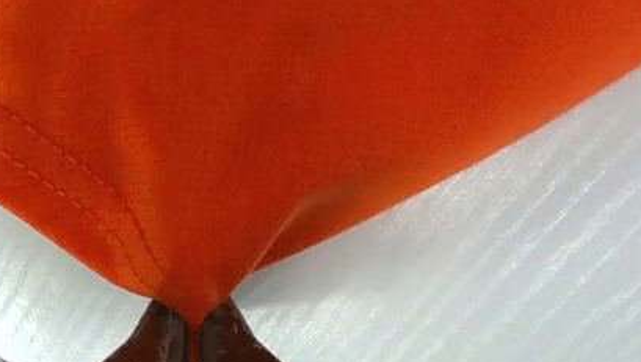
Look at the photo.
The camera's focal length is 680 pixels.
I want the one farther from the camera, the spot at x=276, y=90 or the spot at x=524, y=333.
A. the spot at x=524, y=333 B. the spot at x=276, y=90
A. the spot at x=524, y=333

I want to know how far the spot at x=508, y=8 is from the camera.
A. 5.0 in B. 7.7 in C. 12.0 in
A. 5.0 in

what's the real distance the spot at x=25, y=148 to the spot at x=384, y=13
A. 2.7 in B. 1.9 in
A. 2.7 in

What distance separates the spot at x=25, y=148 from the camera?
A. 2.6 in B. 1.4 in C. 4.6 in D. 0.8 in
C. 4.6 in

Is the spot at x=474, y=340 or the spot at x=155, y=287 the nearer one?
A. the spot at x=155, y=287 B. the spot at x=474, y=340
A. the spot at x=155, y=287

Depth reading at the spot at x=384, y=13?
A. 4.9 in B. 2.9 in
A. 4.9 in

